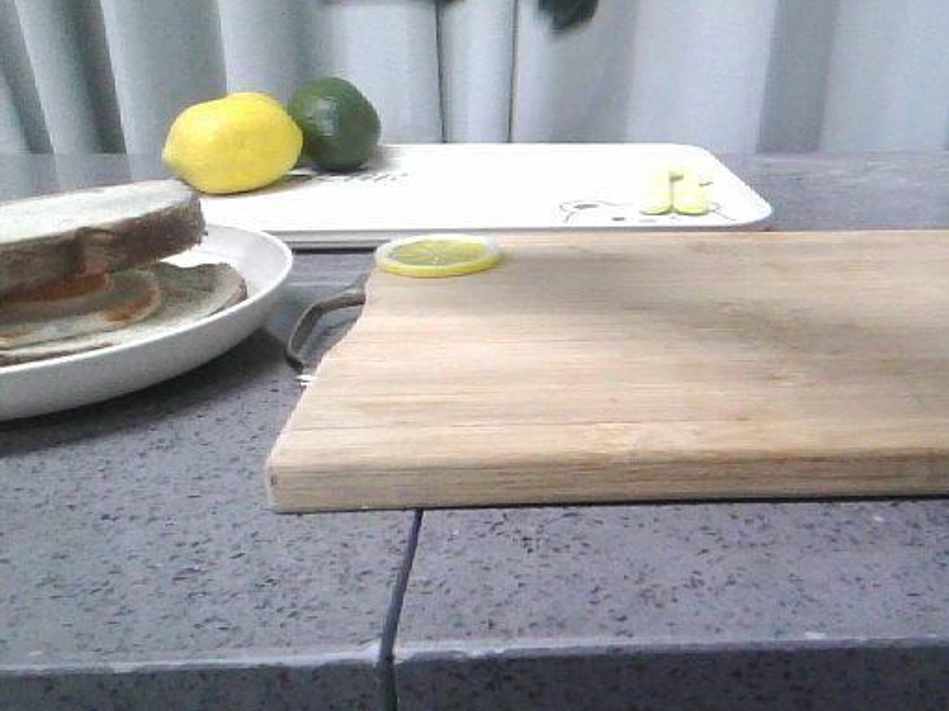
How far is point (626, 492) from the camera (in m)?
0.26
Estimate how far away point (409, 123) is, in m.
0.77
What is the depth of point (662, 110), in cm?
83.5
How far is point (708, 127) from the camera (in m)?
0.82
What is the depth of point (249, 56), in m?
0.75
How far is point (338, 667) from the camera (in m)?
0.20
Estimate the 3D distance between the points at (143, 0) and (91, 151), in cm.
13.6
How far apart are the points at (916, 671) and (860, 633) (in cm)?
1.7
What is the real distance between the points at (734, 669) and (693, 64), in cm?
70.1
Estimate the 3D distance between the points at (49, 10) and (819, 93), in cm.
67.4
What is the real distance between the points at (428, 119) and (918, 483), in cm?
62.4
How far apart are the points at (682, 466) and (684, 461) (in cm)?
0.2
